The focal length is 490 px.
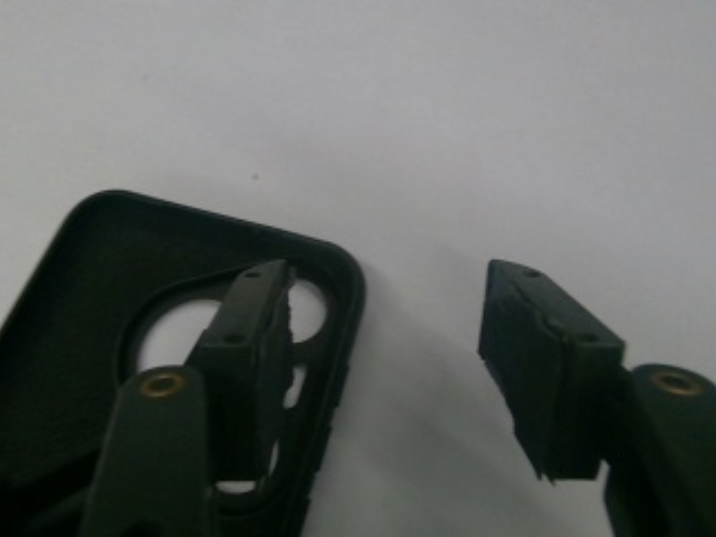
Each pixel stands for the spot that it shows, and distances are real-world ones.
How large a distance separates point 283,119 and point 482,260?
0.075 m

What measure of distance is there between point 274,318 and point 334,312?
4.7cm

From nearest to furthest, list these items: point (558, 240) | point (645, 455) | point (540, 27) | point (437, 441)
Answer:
point (645, 455)
point (437, 441)
point (558, 240)
point (540, 27)

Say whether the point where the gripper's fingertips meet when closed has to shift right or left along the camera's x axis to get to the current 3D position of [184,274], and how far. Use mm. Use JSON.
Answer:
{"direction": "left", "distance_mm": 51}

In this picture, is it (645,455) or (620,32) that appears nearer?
(645,455)

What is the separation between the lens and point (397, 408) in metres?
0.118

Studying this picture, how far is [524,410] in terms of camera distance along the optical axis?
0.267ft

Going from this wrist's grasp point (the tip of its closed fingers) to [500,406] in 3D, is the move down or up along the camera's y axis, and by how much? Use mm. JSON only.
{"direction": "down", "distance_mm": 27}

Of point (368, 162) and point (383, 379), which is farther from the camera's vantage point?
point (368, 162)

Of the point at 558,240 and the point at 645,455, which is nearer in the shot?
the point at 645,455

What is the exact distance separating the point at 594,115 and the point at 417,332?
95mm

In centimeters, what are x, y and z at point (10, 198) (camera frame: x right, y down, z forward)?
(-10.1, -2.0, 13.7)

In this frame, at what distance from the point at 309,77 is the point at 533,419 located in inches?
5.02

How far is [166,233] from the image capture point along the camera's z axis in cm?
13.4

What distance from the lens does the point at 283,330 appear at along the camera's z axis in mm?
87

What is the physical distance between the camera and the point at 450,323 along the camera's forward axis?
0.127 meters

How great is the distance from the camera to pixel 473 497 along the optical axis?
0.111 m

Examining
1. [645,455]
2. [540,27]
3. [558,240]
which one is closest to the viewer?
[645,455]

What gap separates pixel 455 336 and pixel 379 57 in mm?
99

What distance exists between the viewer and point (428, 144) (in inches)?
5.91

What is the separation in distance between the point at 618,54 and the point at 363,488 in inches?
6.41

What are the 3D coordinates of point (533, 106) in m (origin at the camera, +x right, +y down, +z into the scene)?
(0.057, -0.052, 0.158)

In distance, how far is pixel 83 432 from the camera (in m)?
0.095

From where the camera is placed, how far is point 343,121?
0.153 meters

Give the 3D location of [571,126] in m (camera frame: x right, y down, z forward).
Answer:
(0.067, -0.045, 0.155)

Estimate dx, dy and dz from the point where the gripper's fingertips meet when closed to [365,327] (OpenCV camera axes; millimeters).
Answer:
(-3, 9, 13)

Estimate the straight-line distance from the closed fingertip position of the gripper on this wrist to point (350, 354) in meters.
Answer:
0.019
